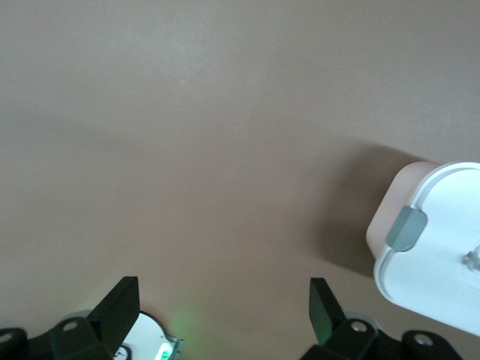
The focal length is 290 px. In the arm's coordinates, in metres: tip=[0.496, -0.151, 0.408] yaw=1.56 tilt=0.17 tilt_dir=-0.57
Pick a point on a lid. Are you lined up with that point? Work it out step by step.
Lid: at (427, 266)
Where the gripper would land: (254, 170)
Error right in the picture ≈ 0.235 m
Error up in the picture ≈ -0.100 m
Picture right, in the arm's axes = (cos(yaw), sin(yaw)) = (cos(1.56), sin(1.56)) = (0.011, 1.000)
Picture up, in the arm's axes = (-sin(yaw), cos(yaw)) = (-1.000, 0.011)
Move = error right × picture right + error up × picture up = 0.235 × (0.011, 1.000) + (-0.100) × (-1.000, 0.011) = (0.103, 0.234) m
Target = tip + move = (0.496, -0.151) + (0.103, 0.234) = (0.599, 0.083) m
Distance to move = √(0.103² + 0.234²) = 0.256 m
Lined up (within 0.02 m)? 0.256 ≥ 0.02, so no
